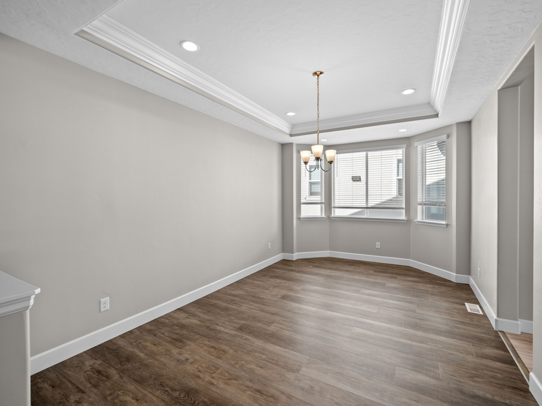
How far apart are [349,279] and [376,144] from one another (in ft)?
8.91

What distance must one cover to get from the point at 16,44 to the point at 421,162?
212 inches

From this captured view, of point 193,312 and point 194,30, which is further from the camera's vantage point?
point 193,312

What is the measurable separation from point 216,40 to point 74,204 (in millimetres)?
1853

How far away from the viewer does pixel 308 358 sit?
2259mm

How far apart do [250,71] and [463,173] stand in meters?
3.40

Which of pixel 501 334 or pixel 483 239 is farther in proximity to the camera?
pixel 483 239

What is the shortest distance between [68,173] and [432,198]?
5064mm

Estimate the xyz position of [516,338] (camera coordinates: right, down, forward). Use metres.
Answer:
(2.30, 1.27, 2.49)

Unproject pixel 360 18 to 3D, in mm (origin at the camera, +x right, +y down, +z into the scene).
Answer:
(670, -1372, 1992)

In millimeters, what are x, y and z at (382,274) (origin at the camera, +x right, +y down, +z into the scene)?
(1913, 1231, 4561)

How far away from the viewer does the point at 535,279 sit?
1.83 meters

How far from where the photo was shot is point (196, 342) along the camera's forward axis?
252 cm

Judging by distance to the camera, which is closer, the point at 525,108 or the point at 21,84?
the point at 21,84

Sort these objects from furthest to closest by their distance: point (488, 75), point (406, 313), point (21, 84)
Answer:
point (406, 313)
point (488, 75)
point (21, 84)

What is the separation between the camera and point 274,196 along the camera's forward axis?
5.36 metres

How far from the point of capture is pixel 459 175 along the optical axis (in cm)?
398

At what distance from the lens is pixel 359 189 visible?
558cm

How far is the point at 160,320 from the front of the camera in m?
2.97

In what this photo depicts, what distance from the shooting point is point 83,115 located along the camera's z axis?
2.39 meters

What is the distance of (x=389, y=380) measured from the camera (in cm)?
196

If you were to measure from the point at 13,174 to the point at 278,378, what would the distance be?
247cm

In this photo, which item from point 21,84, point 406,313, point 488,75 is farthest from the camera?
point 406,313
